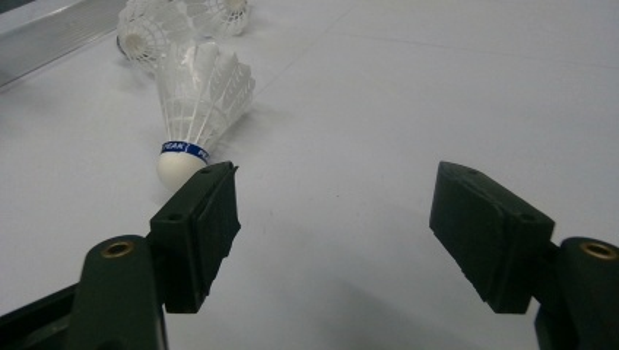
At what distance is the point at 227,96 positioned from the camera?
183 millimetres

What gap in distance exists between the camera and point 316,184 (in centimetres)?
17.2

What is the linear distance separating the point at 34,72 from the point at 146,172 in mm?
231

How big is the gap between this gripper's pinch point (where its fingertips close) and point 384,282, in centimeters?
4.7

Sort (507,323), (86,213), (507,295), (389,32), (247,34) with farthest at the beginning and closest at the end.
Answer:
(247,34), (389,32), (86,213), (507,323), (507,295)

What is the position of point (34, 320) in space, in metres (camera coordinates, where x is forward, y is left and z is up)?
(0.061, 0.053, -0.028)

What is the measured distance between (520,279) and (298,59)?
0.240 meters

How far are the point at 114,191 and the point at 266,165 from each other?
0.091m

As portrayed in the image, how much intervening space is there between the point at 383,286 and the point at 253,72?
202 mm

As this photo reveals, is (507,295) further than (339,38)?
No

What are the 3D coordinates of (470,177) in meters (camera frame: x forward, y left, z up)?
(0.089, -0.046, 0.000)

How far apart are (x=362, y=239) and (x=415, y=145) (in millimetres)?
72

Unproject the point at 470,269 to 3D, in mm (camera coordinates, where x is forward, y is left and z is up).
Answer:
(84, -44, -25)

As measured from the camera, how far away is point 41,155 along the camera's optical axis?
8.58 inches

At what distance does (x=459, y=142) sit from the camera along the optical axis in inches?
7.20

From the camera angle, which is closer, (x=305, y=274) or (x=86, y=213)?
(x=305, y=274)

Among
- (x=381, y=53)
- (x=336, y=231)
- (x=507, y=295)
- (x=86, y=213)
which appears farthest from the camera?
(x=381, y=53)

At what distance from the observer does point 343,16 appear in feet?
1.051

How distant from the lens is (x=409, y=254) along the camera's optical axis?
139mm

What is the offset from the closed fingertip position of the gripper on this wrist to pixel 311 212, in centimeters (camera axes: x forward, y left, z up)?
(4.8, 0.7, -1.0)

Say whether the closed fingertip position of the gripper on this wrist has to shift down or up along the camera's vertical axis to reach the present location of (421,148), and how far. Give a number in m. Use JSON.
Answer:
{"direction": "up", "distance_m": 0.024}

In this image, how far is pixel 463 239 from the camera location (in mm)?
87

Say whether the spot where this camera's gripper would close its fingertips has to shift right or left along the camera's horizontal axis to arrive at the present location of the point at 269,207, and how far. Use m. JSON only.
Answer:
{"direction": "left", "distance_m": 0.029}

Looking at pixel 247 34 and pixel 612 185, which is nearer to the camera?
pixel 612 185

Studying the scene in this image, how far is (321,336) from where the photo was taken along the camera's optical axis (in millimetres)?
120

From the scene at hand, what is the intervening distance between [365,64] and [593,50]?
6.60 inches

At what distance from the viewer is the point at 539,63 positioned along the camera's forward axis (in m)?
0.231
